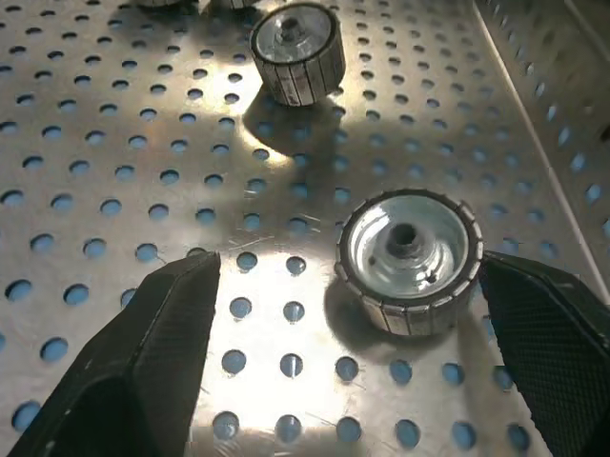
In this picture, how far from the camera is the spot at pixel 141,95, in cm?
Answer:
17.5
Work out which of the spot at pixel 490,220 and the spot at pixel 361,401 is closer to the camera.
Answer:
spot at pixel 361,401
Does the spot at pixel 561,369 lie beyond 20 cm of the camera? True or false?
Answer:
false
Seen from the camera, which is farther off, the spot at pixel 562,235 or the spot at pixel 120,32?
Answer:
spot at pixel 120,32
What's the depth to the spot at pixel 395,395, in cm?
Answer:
10.9
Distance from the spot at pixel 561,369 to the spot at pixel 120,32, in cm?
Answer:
24.0
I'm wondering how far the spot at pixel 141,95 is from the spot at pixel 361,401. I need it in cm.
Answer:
16.2
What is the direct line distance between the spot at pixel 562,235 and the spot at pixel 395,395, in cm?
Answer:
9.2
